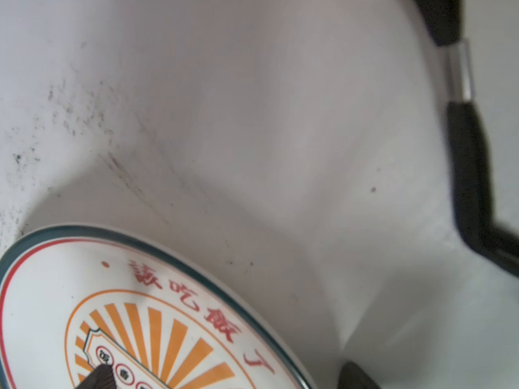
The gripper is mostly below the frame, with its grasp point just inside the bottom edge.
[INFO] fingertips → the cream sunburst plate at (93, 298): 0.073 m
